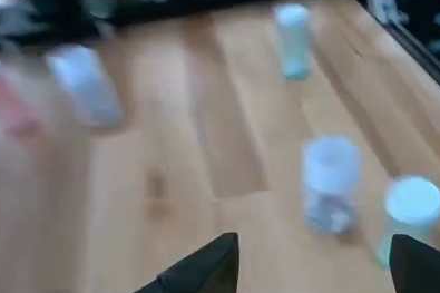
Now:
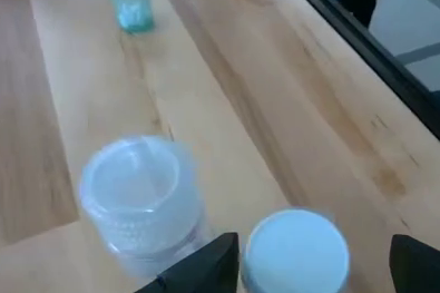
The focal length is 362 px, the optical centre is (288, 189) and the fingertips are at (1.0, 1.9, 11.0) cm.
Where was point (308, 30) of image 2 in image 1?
[412, 79]
